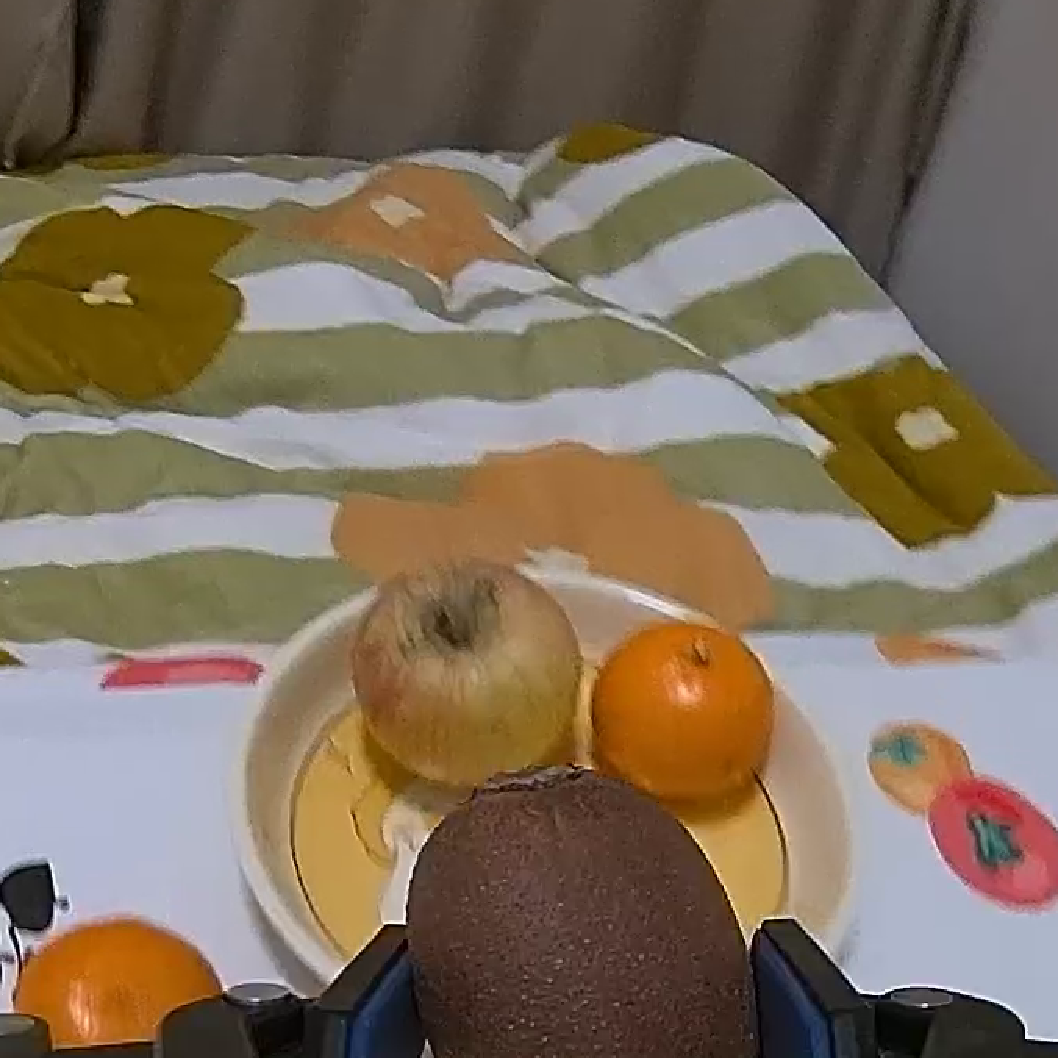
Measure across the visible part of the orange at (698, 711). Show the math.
Real size ≈ 5.9 cm
Opposite edges: (593, 711), (772, 711)
Size in pixels = 772 - 593 = 179 px
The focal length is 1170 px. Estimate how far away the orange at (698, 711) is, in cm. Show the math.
Distance = focal length × real size / size in pixels = 1170 × 5.9 / 179 = 38.6 cm
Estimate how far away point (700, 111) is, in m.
1.338
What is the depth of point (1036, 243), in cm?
118.7
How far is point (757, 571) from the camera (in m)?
0.787
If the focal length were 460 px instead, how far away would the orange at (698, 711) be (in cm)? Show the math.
Distance = focal length × real size / size in pixels = 460 × 5.9 / 179 = 15.2 cm
